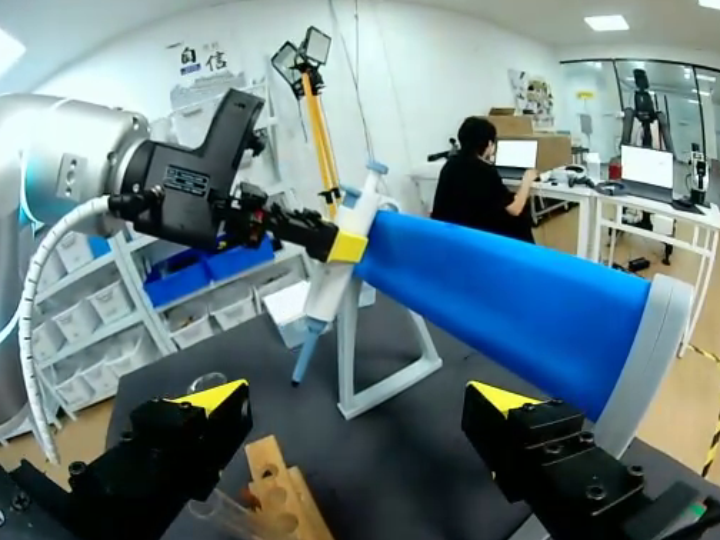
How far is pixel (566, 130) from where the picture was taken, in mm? 3939 mm
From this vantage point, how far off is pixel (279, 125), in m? 2.064 m
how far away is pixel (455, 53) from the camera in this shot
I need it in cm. 263.5 cm
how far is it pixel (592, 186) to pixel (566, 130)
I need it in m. 4.137 m
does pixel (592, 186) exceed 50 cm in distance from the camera yes
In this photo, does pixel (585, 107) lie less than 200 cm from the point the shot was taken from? no
